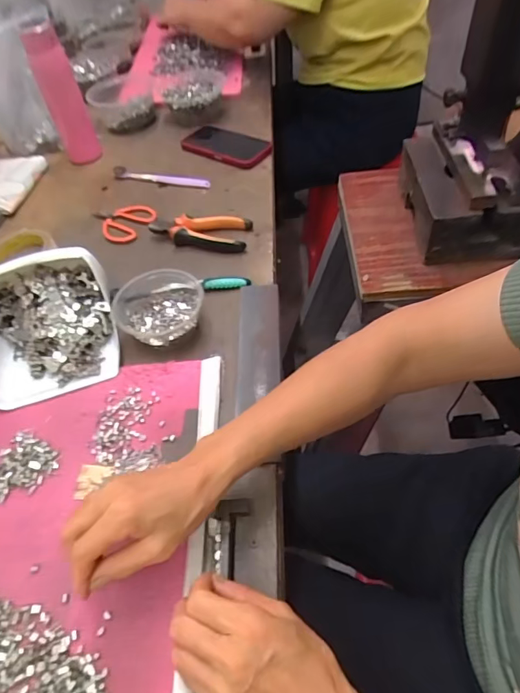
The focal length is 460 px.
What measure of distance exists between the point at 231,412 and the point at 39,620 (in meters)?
0.247

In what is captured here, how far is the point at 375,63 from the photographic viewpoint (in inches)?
41.73

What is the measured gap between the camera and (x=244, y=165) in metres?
0.800

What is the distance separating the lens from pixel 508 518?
0.445 metres

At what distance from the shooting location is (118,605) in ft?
1.262

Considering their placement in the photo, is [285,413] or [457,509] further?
[457,509]

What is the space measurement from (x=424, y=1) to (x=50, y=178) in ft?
3.006

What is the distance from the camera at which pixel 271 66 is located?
4.027 feet

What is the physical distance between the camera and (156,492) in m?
0.345

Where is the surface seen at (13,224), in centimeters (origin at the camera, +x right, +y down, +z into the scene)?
(-40.0, -19.7, 74.8)

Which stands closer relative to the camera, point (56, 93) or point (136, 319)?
point (136, 319)

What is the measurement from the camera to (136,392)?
51.5cm

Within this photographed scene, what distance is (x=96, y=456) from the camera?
0.471 meters

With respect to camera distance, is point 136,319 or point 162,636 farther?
point 136,319

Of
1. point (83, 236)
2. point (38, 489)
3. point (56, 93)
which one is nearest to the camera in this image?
point (38, 489)

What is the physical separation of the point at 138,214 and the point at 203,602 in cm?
59.8

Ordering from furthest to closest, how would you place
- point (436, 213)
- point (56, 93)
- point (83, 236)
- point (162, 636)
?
point (56, 93), point (83, 236), point (436, 213), point (162, 636)

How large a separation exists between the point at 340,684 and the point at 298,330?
34.27 inches

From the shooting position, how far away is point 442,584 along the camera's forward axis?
0.519 meters

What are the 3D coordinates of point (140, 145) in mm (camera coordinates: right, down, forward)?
(-239, -400, 922)

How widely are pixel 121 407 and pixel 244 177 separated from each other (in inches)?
18.75

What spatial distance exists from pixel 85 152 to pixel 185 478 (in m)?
0.783

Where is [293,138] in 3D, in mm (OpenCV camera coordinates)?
(103, -633, 1403)
